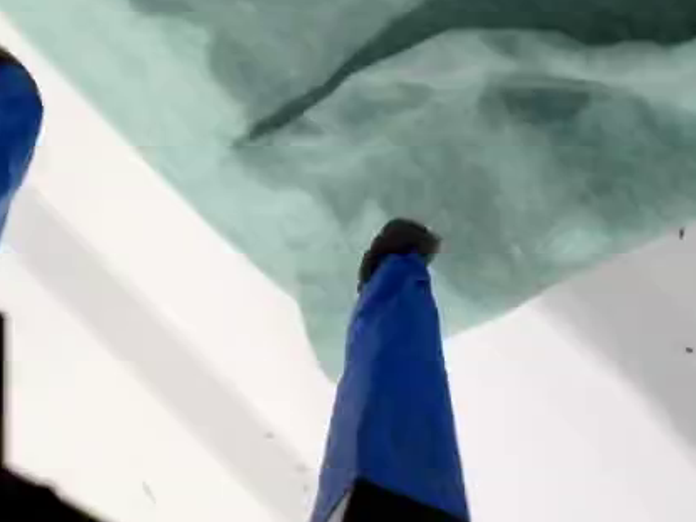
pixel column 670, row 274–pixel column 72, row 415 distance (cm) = 22.2
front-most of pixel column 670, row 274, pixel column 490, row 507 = pixel column 670, row 274
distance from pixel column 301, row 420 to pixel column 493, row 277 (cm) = 9.2
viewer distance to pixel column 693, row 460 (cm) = 17.0
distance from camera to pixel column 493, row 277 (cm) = 16.9
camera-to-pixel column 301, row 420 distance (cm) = 23.8
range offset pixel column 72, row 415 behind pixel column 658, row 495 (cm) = 11.6
